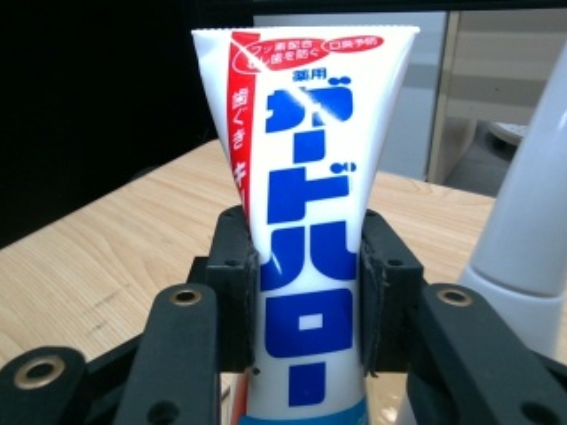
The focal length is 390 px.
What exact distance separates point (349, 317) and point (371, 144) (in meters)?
0.040

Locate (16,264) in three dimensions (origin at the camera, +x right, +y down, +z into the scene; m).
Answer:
(-0.236, 0.046, 0.327)

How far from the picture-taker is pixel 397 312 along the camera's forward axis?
78mm

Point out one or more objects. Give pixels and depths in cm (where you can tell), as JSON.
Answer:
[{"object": "white handle", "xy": [553, 177]}, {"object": "white toothpaste tube", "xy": [305, 204], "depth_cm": 8.7}]

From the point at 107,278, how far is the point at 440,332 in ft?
0.969

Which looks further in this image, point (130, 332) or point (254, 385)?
point (130, 332)

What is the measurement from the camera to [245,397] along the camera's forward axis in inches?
3.35

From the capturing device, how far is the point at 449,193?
0.372m

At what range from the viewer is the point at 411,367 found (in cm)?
7.6

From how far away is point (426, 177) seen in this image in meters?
1.398

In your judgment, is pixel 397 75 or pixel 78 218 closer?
pixel 397 75

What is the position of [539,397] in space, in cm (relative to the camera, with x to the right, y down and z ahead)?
(3.3, 2.4, 5.1)

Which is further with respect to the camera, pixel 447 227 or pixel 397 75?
pixel 447 227

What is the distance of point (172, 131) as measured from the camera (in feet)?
4.666

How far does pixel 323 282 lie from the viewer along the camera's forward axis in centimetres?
8.6

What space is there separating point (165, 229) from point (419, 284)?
1.026 feet

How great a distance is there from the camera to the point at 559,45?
1.025 metres
